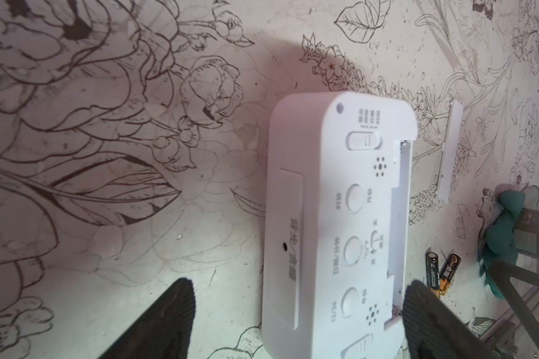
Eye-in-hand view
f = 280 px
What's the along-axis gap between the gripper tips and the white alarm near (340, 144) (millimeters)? 43
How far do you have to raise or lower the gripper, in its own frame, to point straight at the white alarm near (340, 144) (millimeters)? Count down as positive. -33
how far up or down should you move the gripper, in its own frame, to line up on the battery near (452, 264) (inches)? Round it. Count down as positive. 6
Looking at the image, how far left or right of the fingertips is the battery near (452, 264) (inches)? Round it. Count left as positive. -6
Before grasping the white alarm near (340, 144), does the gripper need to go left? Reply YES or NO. NO
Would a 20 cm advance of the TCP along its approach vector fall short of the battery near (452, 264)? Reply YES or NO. NO
